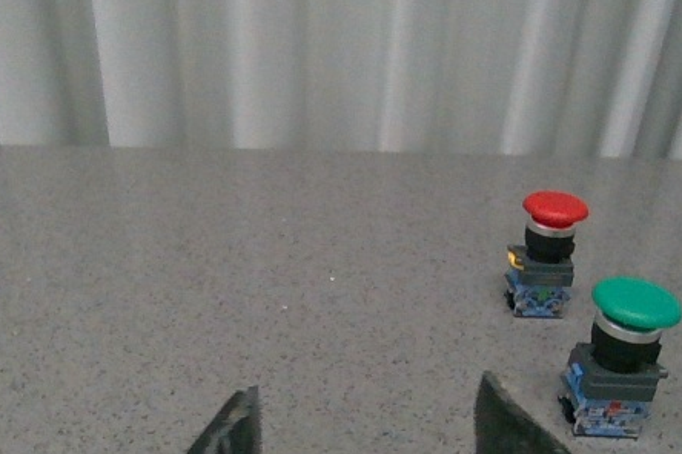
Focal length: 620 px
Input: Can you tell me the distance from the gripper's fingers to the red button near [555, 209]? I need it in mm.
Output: I estimate 300 mm.
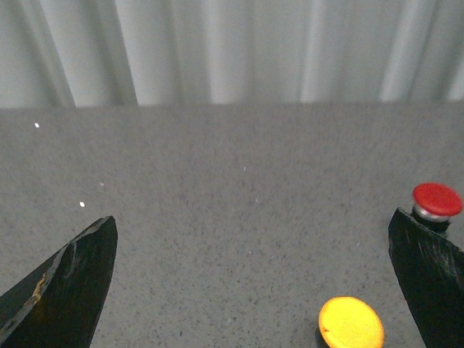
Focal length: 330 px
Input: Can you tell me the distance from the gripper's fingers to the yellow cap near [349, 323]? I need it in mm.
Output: I estimate 153 mm.
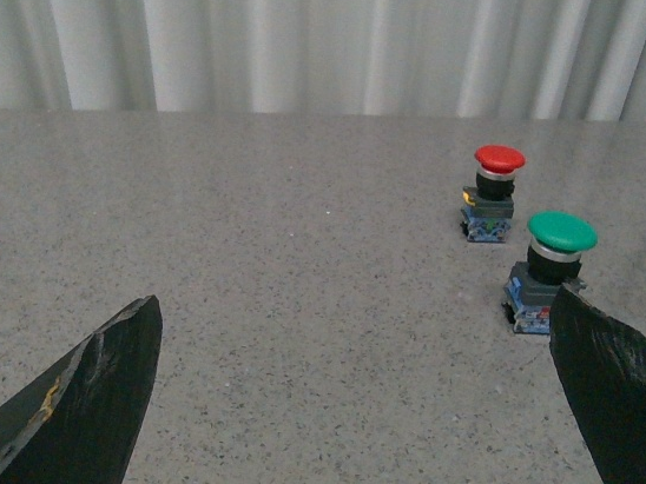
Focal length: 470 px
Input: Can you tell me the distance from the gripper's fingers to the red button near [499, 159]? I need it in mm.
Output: I estimate 300 mm.
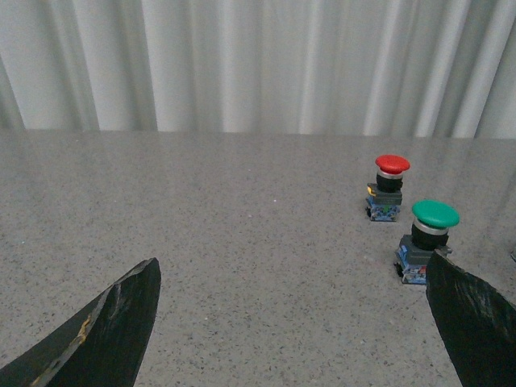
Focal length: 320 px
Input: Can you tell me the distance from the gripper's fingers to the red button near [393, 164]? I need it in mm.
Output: I estimate 299 mm.
